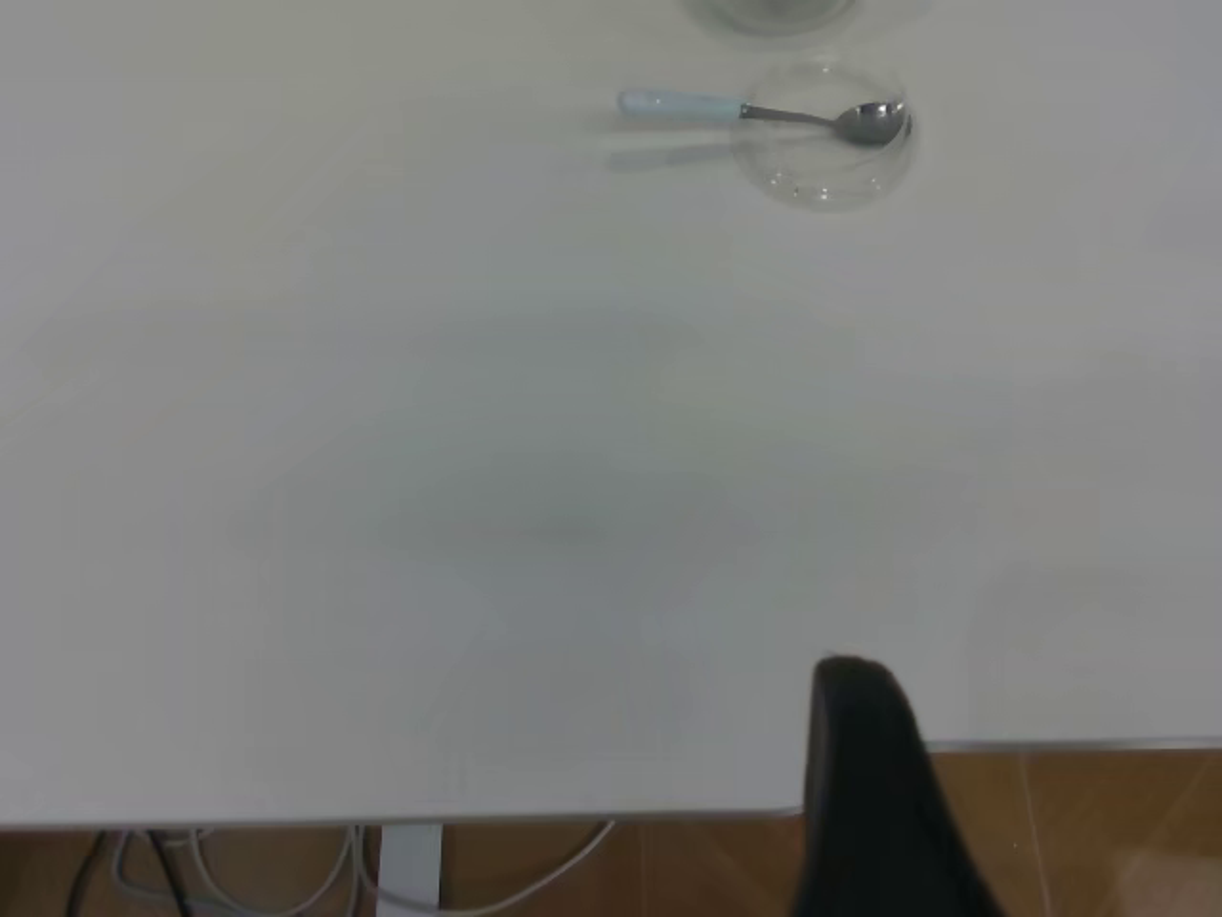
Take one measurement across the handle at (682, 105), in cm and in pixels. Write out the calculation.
Real span: about 6.0 cm
Endpoints: (619, 102), (741, 109)
Apparent span = sqrt((741 - 619)^2 + (109 - 102)^2) = 122 px
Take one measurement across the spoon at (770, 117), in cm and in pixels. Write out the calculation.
Real span: about 13.9 cm
Endpoints: (619, 110), (903, 124)
Apparent span = sqrt((903 - 619)^2 + (124 - 110)^2) = 284 px
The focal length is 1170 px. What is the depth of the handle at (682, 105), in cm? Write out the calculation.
Depth = focal length * real span / apparent span = 1170 * 6.0 / 122 = 57.5 cm
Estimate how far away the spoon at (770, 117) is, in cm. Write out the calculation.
Depth = focal length * real span / apparent span = 1170 * 13.9 / 284 = 57.3 cm
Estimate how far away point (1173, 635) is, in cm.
46.6
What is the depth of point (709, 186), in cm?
56.2
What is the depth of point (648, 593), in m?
0.475
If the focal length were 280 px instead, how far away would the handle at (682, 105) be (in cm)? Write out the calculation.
Depth = focal length * real span / apparent span = 280 * 6.0 / 122 = 13.8 cm
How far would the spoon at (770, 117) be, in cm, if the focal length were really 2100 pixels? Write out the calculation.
Depth = focal length * real span / apparent span = 2100 * 13.9 / 284 = 102.8 cm
